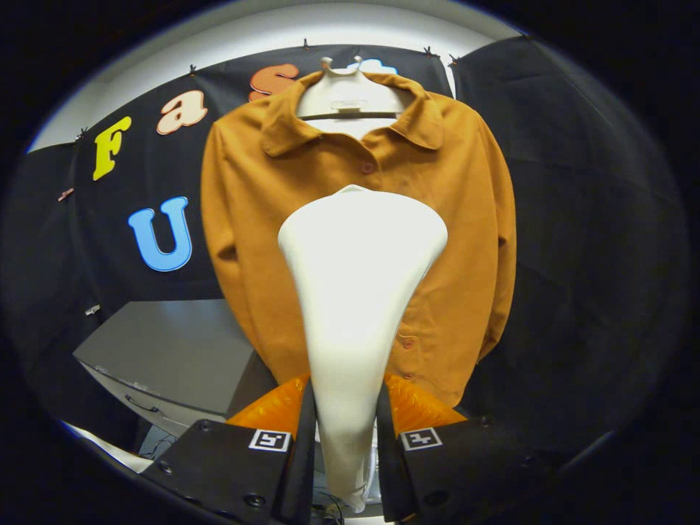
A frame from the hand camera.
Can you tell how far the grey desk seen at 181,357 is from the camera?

0.291 m

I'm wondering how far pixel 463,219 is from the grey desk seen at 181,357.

0.486 m

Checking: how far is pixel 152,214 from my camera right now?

0.676 m

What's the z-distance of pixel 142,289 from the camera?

0.770 m

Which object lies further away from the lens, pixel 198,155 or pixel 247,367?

pixel 198,155

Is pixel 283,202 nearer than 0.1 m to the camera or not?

no

